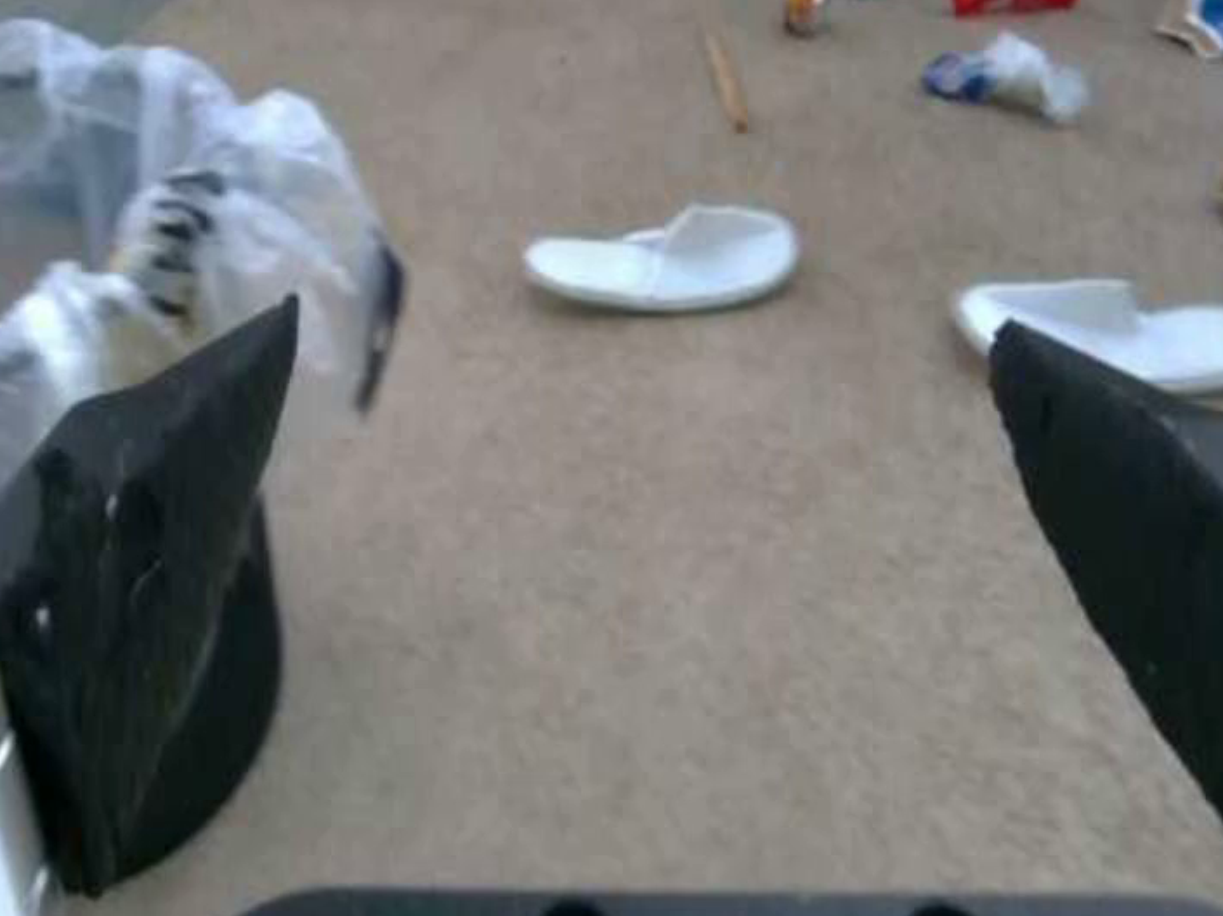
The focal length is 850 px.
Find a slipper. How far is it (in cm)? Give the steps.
Location: (717, 257)
Edge pixels: (542, 286), (797, 240)
Span in pixels = sqrt((797 - 542)^2 + (286 - 240)^2) = 259 px
Physical span ≈ 24.1 cm
Depth = focal length * physical span / span in pixels = 850 * 24.1 / 259 = 79.1 cm
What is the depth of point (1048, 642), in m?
0.538
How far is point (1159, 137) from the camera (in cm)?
99.2
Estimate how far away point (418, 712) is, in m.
0.506
